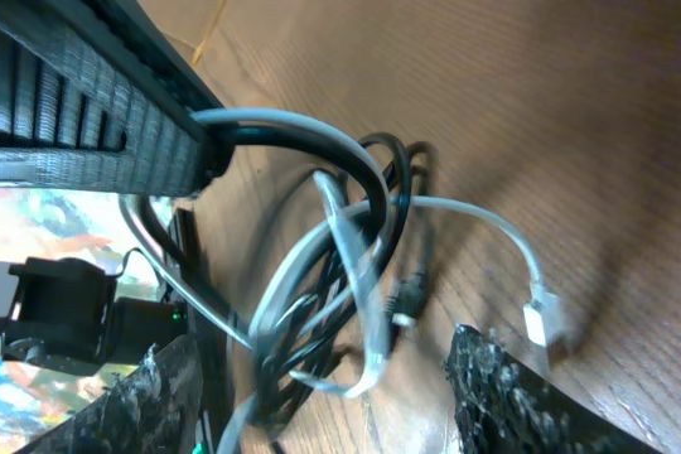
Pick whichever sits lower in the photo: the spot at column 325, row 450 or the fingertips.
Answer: the spot at column 325, row 450
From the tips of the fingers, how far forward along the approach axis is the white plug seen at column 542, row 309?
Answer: 0.063m
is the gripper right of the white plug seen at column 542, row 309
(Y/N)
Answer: N
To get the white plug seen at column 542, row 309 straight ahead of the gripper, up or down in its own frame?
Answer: down
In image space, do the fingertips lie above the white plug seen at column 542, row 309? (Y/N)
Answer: N
